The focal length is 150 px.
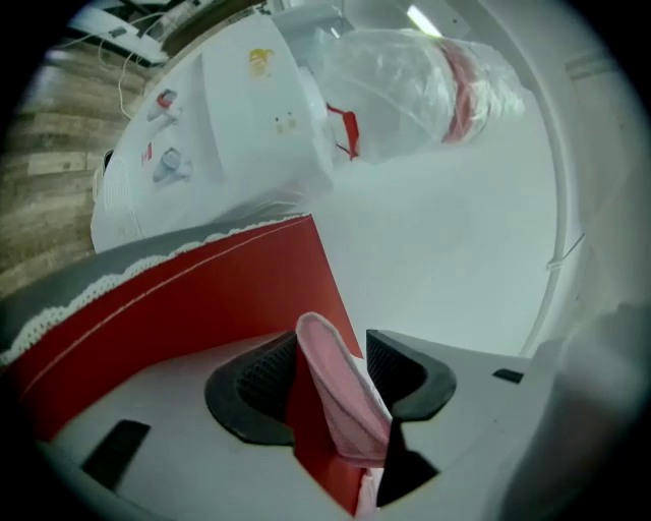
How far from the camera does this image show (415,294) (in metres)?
0.496

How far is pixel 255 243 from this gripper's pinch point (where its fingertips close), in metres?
0.104

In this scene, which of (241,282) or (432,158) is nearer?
(241,282)

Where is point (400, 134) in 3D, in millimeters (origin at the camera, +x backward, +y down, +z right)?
(-201, -204, 117)

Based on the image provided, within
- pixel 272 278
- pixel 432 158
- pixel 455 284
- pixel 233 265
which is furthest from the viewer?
pixel 455 284

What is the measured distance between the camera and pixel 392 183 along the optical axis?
0.391 meters

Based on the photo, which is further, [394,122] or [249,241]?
[394,122]

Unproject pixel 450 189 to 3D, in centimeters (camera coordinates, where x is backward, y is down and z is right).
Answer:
(-38.2, -21.1, 37.4)

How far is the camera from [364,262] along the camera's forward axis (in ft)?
1.526

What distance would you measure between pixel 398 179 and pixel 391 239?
175 millimetres

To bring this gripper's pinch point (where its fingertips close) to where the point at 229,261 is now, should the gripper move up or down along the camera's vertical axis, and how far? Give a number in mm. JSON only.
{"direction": "up", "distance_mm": 51}

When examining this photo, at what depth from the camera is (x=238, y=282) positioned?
0.100 metres

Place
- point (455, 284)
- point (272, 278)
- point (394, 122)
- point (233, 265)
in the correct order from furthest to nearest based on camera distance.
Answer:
point (455, 284) > point (394, 122) > point (272, 278) > point (233, 265)

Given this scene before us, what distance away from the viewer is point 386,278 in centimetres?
48.0

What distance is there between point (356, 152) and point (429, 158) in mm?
294

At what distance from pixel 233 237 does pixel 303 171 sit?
83mm

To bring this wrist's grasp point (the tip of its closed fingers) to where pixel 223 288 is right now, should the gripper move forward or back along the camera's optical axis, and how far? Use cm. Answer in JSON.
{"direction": "back", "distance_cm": 2.5}

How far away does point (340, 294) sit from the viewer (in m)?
0.502

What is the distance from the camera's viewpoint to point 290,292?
0.577ft

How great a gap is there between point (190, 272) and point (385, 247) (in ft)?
1.492

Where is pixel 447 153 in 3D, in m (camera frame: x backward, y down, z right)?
(-0.347, -0.321, 0.359)

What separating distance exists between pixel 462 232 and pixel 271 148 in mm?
585

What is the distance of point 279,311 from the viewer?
0.140 metres

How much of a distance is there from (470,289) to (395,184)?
0.515 m

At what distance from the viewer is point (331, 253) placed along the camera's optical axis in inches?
18.09

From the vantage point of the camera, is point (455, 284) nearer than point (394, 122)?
No

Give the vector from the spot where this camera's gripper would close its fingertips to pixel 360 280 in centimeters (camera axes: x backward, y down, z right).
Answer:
(-37.4, 1.8, 9.3)
